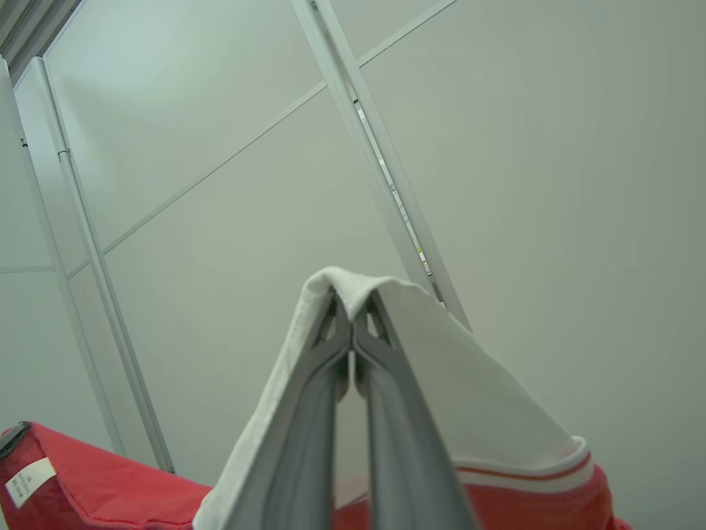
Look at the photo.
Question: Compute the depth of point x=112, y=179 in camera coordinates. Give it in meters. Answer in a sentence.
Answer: Seen from the camera, point x=112, y=179 lies at a depth of 1.036 m.

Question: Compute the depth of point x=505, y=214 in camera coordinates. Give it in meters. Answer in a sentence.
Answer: Seen from the camera, point x=505, y=214 lies at a depth of 0.670 m.

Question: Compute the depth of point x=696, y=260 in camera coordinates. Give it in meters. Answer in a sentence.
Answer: Seen from the camera, point x=696, y=260 lies at a depth of 0.563 m.

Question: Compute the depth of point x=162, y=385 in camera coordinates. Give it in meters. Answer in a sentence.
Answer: Seen from the camera, point x=162, y=385 lies at a depth of 1.032 m.

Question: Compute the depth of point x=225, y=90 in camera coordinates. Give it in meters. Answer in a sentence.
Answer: Seen from the camera, point x=225, y=90 lies at a depth of 0.863 m.

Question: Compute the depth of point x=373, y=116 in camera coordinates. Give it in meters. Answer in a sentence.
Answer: Seen from the camera, point x=373, y=116 lies at a depth of 0.744 m.

